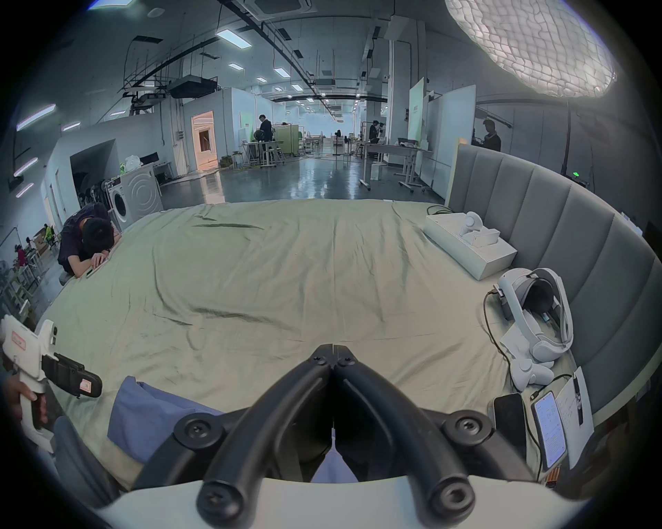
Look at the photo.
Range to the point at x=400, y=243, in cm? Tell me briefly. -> That's 58.8 centimetres.
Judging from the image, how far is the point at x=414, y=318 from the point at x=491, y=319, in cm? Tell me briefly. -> 19.9 centimetres
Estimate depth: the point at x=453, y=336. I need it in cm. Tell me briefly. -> Looks like 31.7 centimetres.
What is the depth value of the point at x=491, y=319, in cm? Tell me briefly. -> That's 33.8 centimetres.
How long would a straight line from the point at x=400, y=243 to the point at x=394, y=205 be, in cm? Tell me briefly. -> Around 37.8 centimetres.
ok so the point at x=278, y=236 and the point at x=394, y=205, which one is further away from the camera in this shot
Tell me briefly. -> The point at x=394, y=205, by depth.
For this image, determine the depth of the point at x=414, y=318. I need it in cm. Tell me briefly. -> Approximately 36.0 centimetres.
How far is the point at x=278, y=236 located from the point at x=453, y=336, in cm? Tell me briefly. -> Roughly 55.6 centimetres in a straight line.
